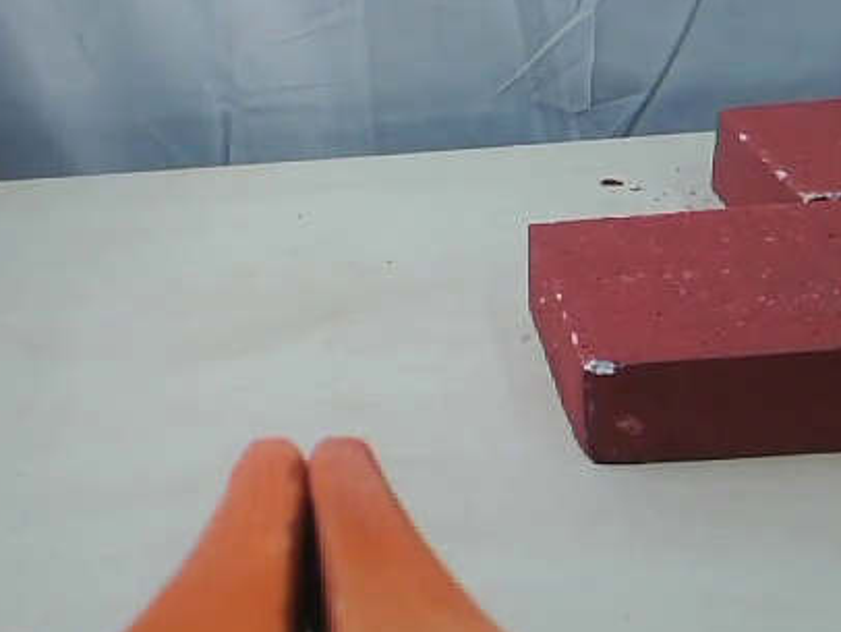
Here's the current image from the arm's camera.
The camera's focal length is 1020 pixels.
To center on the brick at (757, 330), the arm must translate right.
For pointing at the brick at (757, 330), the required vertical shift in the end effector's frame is down.
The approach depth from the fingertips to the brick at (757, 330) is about 25.5 cm.
